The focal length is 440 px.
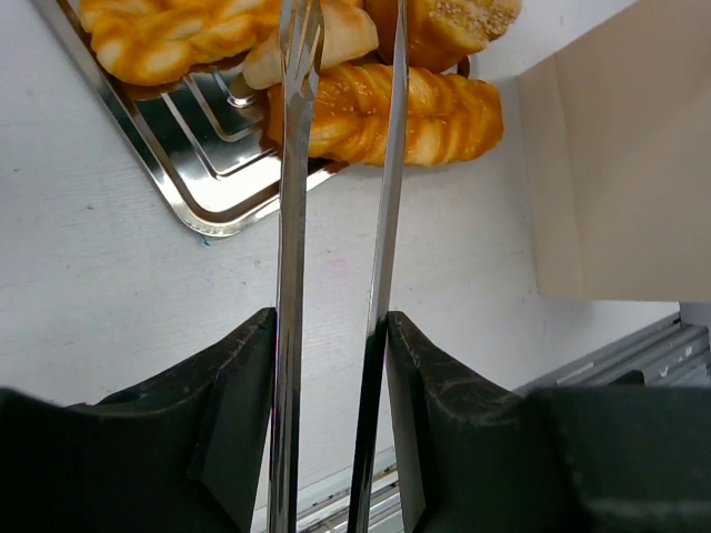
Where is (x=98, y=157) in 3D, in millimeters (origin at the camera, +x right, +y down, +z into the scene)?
(-177, -81, 308)

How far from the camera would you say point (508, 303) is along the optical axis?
0.499 m

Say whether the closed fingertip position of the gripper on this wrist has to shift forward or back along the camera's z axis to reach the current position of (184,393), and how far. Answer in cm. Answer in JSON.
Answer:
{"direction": "back", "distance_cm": 7.1}

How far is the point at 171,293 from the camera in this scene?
1.089 feet

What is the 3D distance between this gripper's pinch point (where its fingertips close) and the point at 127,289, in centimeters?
22.9

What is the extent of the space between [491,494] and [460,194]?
0.435 m

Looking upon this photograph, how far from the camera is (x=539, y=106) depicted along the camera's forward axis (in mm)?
477

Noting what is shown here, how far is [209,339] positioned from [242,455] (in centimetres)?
25.0

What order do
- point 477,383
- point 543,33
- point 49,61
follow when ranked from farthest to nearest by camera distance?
point 543,33 → point 49,61 → point 477,383

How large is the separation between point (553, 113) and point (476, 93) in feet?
0.371

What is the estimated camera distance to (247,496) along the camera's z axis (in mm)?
114

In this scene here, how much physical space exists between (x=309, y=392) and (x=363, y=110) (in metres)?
0.247

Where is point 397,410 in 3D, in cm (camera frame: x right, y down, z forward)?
(1.5, 4.1, 12.8)

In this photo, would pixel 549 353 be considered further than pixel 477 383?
Yes

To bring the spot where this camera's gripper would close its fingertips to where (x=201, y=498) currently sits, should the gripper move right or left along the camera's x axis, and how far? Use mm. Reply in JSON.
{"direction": "left", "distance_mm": 21}

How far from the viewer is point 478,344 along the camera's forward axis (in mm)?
478

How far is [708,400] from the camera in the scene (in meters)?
0.033

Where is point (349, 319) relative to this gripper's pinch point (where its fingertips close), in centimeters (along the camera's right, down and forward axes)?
(0.7, 2.8, 25.4)

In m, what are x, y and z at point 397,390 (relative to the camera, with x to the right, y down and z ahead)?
(0.014, 0.034, 0.125)

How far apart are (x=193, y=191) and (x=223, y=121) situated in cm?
6.3

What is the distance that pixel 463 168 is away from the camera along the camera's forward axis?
466mm

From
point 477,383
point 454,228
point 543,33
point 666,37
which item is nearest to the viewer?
point 477,383

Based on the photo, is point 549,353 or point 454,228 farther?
point 549,353

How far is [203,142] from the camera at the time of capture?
342 mm

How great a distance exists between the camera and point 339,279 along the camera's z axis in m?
0.399

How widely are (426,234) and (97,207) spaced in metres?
0.291

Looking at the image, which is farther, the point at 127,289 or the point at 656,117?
the point at 656,117
